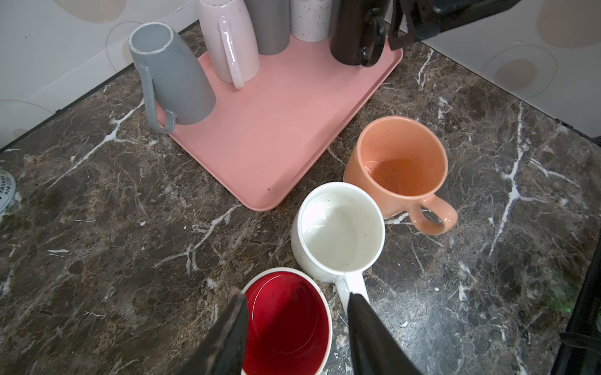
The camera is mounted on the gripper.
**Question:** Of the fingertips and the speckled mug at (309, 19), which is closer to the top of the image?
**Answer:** The speckled mug at (309, 19) is closer to the top edge than the fingertips.

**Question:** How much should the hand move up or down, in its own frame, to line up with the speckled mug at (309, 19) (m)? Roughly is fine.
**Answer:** Shift 0.17 m up.

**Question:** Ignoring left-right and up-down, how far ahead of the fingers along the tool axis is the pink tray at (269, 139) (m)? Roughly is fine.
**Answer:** 0.26 m along the approach axis.

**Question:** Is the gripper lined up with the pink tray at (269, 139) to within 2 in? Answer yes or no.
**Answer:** yes

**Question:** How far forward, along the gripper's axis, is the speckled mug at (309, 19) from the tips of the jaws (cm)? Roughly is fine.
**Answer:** That'd be 38 cm.

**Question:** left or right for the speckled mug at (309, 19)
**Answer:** Right, no doubt.

